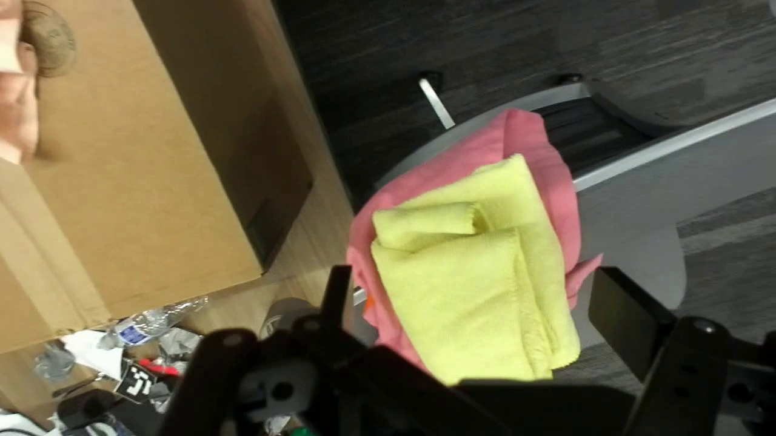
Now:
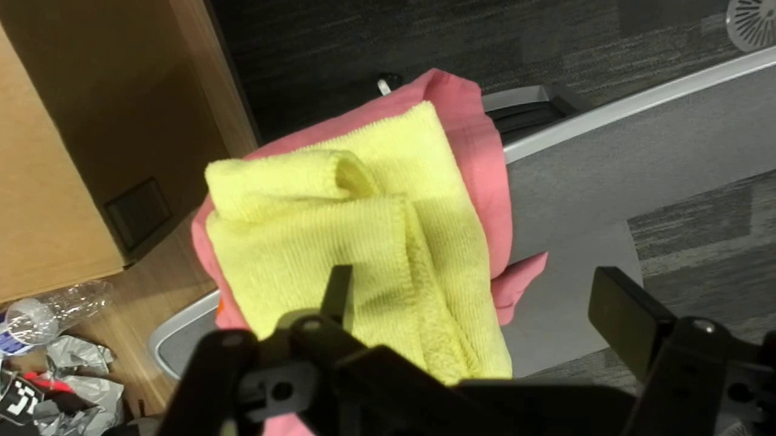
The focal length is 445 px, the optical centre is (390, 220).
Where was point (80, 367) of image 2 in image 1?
[185, 354]
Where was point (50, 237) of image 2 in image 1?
[207, 253]
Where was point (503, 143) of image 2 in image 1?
[572, 176]
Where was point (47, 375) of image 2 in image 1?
[159, 361]
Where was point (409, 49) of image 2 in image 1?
[447, 47]
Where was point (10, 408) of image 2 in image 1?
[128, 389]
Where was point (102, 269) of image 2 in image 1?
[246, 277]
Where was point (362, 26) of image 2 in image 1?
[401, 28]
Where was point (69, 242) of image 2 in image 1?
[222, 256]
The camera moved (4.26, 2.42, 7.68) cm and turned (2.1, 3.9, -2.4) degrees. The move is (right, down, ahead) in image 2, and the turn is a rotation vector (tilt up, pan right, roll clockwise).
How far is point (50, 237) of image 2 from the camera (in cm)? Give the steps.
Match in image 1: (207, 253)
Lens distortion: small
Corrected for the turn = (207, 253) rotated by (-2.1, -3.9, 2.4) degrees = (168, 262)
Parallax in x = 168 - 50 = 118 px
Pixels from centre = 168 - 390 = -222 px
Depth = (focal length × move right - pixels from centre × move ahead) / parallax = (445 × 4.26 - (-222) × 7.68) / 118 = (1895.7 - (-1704.96)) / 118 = 3600.66 / 118 = 30.5 cm
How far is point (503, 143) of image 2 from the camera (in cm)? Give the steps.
Match in image 1: (572, 176)
Lens distortion: small
Corrected for the turn = (572, 176) rotated by (-2.1, -3.9, 2.4) degrees = (538, 200)
Parallax in y = 200 - 143 = 57 px
Pixels from centre = 200 - 220 = -20 px
Depth = (focal length × move down - pixels from centre × move ahead) / parallax = (445 × 2.42 - (-20) × 7.68) / 57 = (1076.9 - (-153.6)) / 57 = 1230.5 / 57 = 21.6 cm
